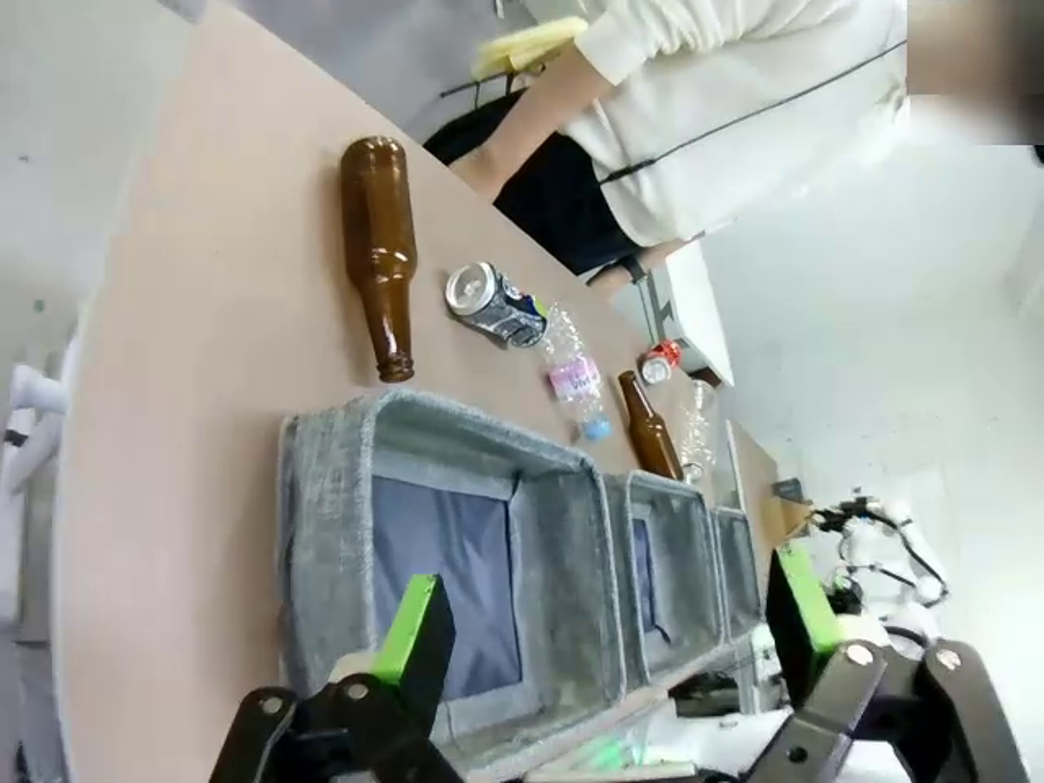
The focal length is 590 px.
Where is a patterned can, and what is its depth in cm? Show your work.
Pixel: (483, 297)
Edges: (479, 328), (512, 286)
Span in the image = sqrt((512 - 479)**2 + (328 - 286)**2) = 53 px
True span ~ 5.0 cm
Distance from the camera = focal length * true span / span in the image = 590 * 5.0 / 53 = 55.7 cm
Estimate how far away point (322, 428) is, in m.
0.306
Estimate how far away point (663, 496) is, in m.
0.763
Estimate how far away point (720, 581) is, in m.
0.809
